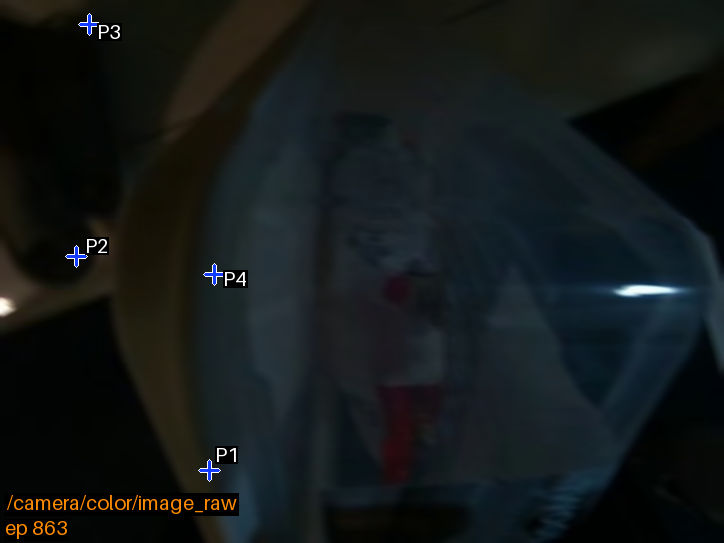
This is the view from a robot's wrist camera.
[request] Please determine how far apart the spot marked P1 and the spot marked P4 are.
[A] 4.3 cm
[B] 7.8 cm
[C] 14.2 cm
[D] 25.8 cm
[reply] A
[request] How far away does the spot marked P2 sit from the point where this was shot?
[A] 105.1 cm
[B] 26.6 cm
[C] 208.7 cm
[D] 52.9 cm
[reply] D
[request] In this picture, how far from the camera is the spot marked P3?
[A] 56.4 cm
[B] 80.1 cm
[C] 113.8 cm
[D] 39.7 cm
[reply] A
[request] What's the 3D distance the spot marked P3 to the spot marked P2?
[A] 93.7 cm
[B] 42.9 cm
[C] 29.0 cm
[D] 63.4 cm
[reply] C
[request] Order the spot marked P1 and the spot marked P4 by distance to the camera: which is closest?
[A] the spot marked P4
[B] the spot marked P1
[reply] B
